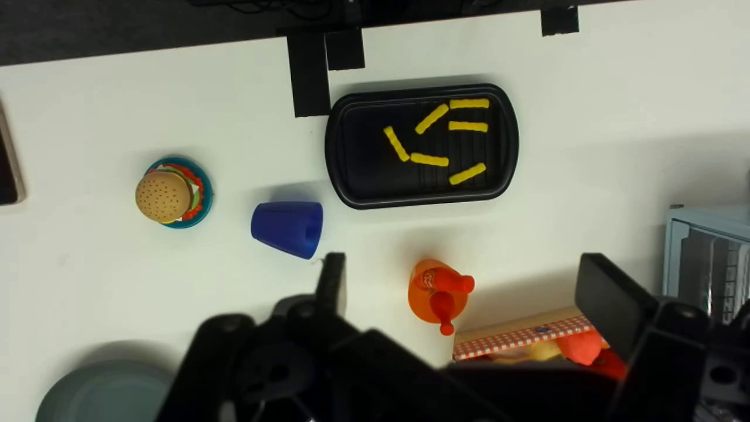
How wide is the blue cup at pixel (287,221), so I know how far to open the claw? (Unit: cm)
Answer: 6.6
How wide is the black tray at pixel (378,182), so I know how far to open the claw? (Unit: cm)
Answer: 15.2
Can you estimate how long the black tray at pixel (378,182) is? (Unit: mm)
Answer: 258
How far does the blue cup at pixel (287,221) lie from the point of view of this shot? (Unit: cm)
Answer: 55.0
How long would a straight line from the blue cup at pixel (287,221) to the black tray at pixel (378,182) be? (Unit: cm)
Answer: 13.7
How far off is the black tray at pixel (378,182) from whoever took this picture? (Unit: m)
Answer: 0.598
